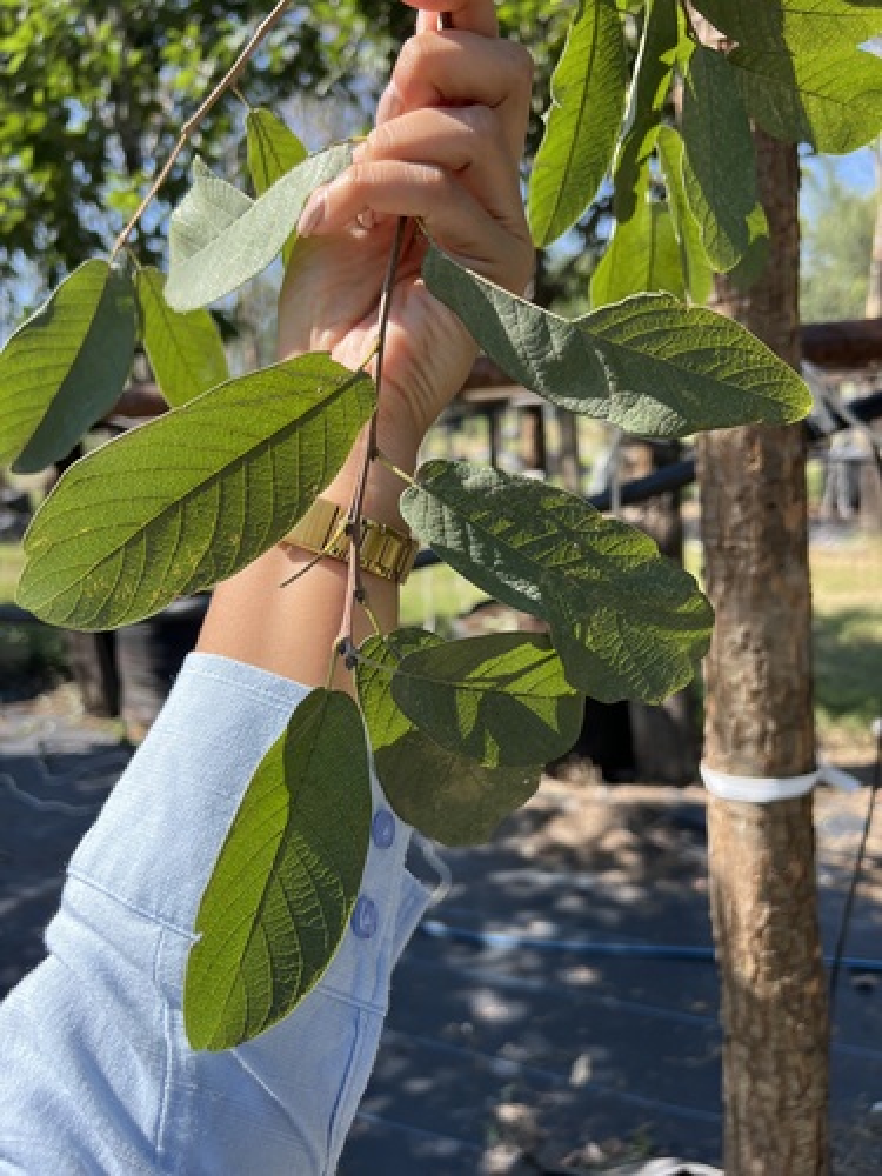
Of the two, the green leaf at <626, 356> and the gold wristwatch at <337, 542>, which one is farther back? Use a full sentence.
Out of the green leaf at <626, 356> and the gold wristwatch at <337, 542>, the one further from the camera is the gold wristwatch.

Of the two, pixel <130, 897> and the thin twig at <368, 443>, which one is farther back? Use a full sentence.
Out of pixel <130, 897> and the thin twig at <368, 443>, the one further from the camera is pixel <130, 897>.

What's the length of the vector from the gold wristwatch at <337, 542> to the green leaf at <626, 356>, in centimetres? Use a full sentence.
The segment joining the gold wristwatch at <337, 542> and the green leaf at <626, 356> has a length of 21.2 cm.

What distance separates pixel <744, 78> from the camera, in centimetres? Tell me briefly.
From the lens, pixel <744, 78> is about 83.3 cm away.

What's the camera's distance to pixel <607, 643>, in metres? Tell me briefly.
Looking through the camera, pixel <607, 643> is about 0.695 m away.

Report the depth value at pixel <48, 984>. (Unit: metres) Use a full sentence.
From where the picture was taken, pixel <48, 984> is about 1.032 m away.

